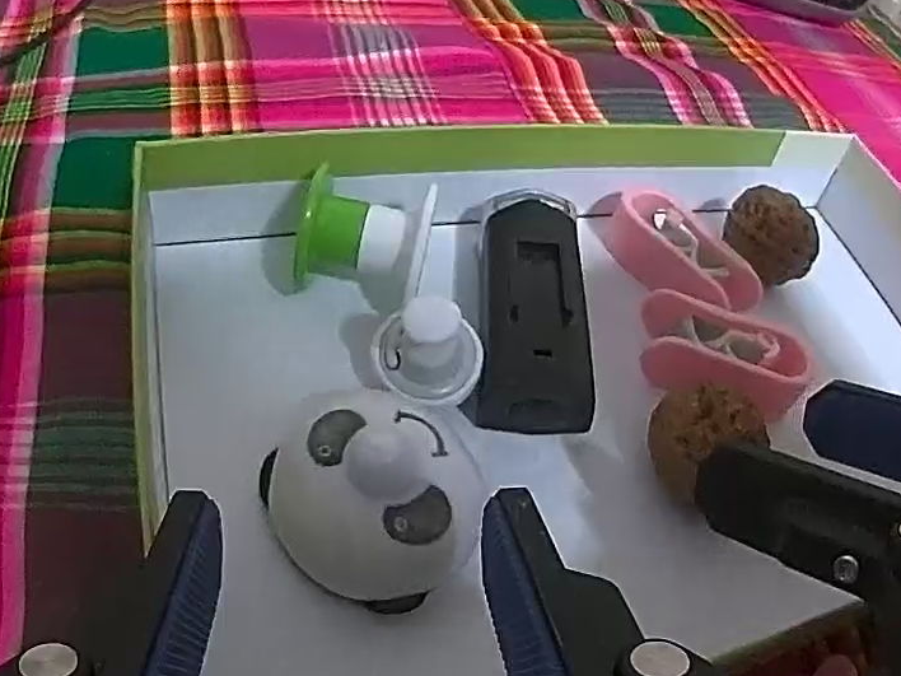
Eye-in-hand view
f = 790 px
Query: Compared with 4.3 cm, is the black box located at column 530, row 313 wider?
A) Yes
B) No
Result: B)
Query: Moving the white panda-faced gadget horizontally to reach the black box located at column 530, row 313: right or left?
A) left
B) right
Result: B)
Query: Does the white panda-faced gadget span less than 8.7 cm in width?
A) Yes
B) No
Result: A)
Query: For moving the small white cap located at column 430, row 332 to the white panda-faced gadget, state the direction in the image: up or down.
A) down
B) up
Result: A)
Query: Down or up in the picture: which way must the black box located at column 530, row 313 go to end up at the white panda-faced gadget?
A) down
B) up
Result: A)
